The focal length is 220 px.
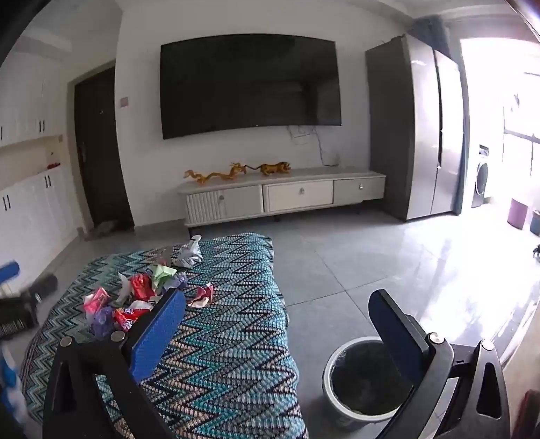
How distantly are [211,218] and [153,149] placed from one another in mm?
805

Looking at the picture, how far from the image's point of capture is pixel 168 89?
136.0 centimetres

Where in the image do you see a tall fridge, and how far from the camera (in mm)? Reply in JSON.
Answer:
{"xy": [423, 127], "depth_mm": 1342}

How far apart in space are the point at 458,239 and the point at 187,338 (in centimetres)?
203.3

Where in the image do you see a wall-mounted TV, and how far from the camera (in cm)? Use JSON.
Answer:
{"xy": [251, 85], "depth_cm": 150.7}

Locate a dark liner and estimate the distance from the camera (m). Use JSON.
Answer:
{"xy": [363, 379], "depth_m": 0.470}

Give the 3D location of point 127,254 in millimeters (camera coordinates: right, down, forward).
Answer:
(-432, 102, 542)

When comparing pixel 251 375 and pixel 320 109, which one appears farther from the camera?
pixel 320 109

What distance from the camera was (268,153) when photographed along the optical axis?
70.79 inches

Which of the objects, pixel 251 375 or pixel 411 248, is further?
pixel 411 248

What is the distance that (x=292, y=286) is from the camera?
108.0cm

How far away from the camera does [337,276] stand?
1.128m

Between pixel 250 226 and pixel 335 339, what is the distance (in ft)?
3.924

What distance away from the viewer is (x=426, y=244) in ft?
4.340

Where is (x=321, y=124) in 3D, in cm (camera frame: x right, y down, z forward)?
(45.3, -85.3, 175.2)

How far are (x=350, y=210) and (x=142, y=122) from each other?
6.799 ft

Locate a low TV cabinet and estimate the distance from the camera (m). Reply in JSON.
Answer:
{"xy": [283, 197], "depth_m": 1.686}

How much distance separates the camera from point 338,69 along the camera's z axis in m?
1.619

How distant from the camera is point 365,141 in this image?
194.0 centimetres

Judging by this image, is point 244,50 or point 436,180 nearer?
point 244,50

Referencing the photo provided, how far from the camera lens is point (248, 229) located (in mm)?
1731
